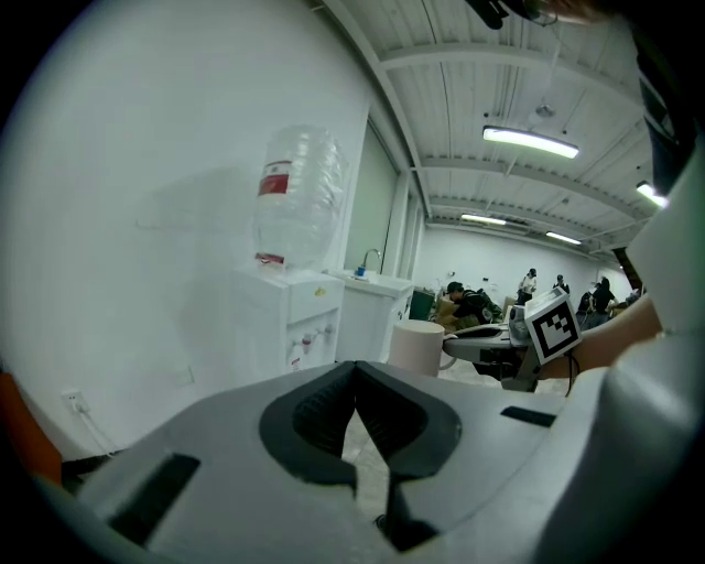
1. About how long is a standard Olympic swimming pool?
An Olympic swimming pool is 50 metres long.
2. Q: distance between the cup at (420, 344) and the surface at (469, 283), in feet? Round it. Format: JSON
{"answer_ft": 18}
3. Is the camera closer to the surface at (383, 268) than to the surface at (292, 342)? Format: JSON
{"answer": false}
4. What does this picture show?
A gripper with dark jaws is in the foreground of a white-walled room, with a water dispenser, a sink, a pale mug and several people in the background.
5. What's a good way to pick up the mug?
Hold it by its handle, keeping it upright.
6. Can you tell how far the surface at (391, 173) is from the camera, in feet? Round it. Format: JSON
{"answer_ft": 8}
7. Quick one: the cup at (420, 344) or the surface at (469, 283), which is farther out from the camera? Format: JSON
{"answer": "surface at (469, 283)"}
